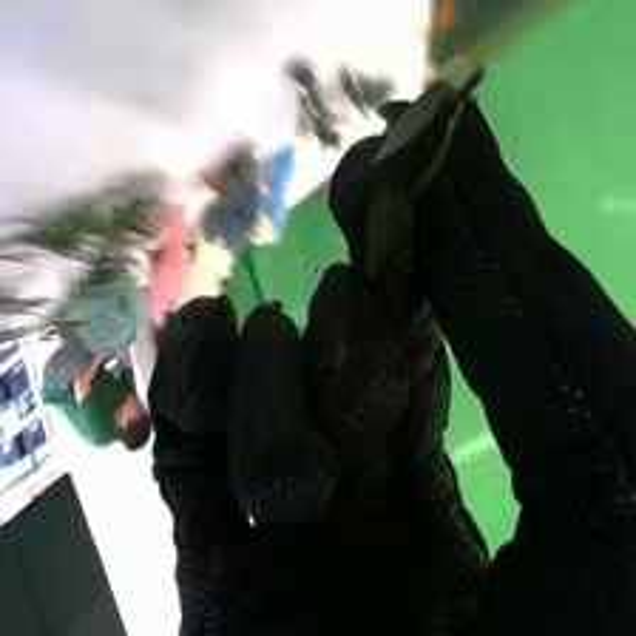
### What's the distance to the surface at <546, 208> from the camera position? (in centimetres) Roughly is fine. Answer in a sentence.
The camera is 47 cm from the surface at <546, 208>.

